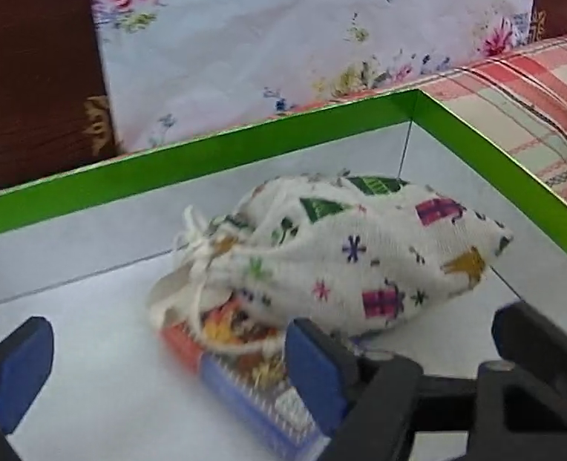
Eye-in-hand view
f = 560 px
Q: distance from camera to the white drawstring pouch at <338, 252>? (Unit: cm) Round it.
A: Looks like 23cm.
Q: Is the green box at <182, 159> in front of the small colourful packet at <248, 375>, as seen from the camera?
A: No.
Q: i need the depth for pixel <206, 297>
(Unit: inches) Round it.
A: Maybe 9in.
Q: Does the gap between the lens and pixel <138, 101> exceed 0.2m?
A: Yes.
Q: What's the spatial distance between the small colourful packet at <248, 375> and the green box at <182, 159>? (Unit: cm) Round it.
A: It's about 11cm.
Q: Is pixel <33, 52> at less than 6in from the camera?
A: No.
